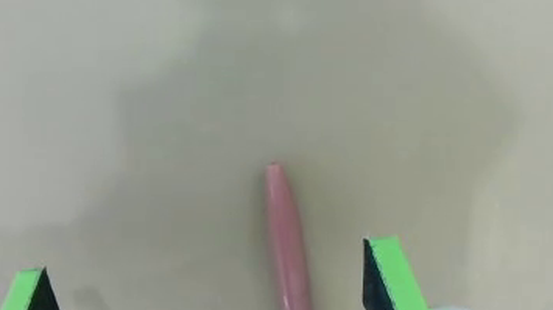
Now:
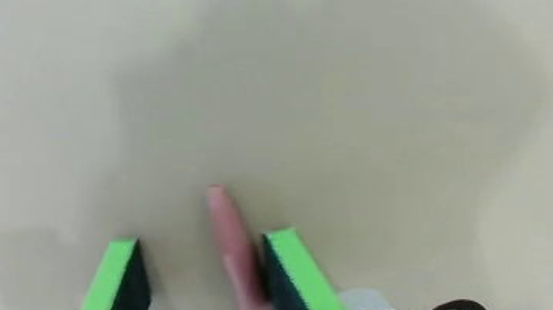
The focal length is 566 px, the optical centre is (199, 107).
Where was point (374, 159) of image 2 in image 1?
[385, 148]
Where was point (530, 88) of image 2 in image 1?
[526, 84]
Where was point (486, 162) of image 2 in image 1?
[487, 153]
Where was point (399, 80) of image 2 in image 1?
[408, 74]
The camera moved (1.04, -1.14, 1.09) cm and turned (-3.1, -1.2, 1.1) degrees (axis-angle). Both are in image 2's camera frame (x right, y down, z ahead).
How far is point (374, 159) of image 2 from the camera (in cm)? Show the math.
In image 1: (385, 148)
Lens distortion: too large to triangulate
Estimated depth ≈ 14.5 cm
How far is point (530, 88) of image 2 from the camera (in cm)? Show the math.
In image 1: (526, 84)
Lens distortion: too large to triangulate
Estimated depth ≈ 13.6 cm
